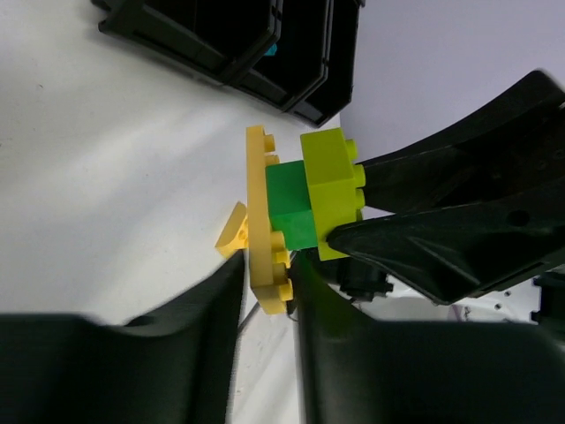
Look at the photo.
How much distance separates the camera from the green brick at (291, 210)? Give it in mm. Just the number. 143
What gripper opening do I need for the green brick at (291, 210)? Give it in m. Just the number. 0.018
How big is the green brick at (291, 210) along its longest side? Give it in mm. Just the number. 40
